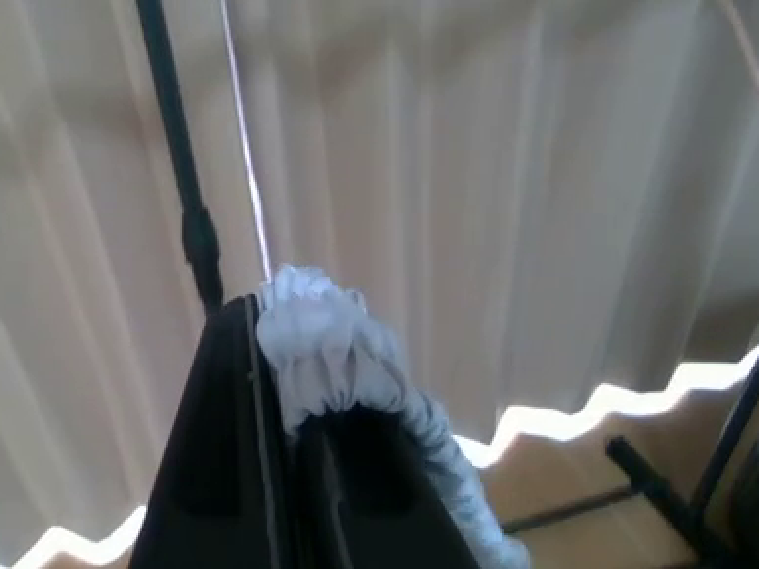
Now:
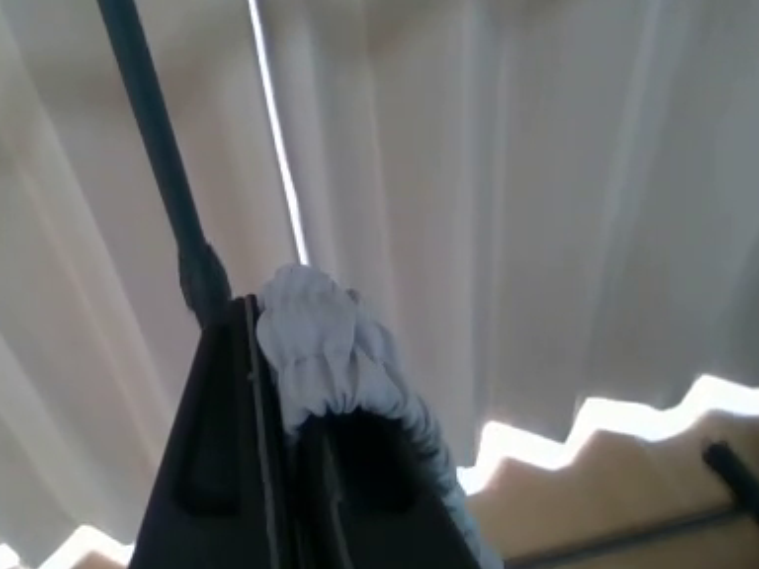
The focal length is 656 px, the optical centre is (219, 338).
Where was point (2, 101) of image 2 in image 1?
[27, 119]
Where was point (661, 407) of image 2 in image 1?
[569, 412]
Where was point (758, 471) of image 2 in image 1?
[648, 460]
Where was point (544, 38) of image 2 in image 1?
[450, 87]
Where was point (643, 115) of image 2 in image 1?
[529, 151]
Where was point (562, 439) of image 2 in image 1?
[488, 441]
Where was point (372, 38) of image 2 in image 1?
[321, 82]
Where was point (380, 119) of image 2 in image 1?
[328, 147]
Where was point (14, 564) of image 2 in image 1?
out of view
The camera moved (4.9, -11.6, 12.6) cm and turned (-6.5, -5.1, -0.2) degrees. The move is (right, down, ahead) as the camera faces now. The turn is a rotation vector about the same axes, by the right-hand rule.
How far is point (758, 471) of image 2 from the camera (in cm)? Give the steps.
Match in image 1: (648, 460)
Lens distortion: too large to triangulate
Depth by eye ~ 104.7 cm
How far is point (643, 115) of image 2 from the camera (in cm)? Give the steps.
Match in image 1: (529, 151)
Lens distortion: small
With the camera's turn undone = (529, 151) rotated by (6.5, 5.1, 0.2) degrees = (620, 57)
Disparity in y = 57 - 115 = -58 px
Pixels from centre = 57 - 338 = -281 px
Depth = (focal length * move down - pixels from centre * move ahead) / disparity = (656 * (-11.6) - (-281) * 12.6) / (-58) = (-7609.6 - (-3540.6)) / (-58) = -4069 / (-58) = 70.2 cm
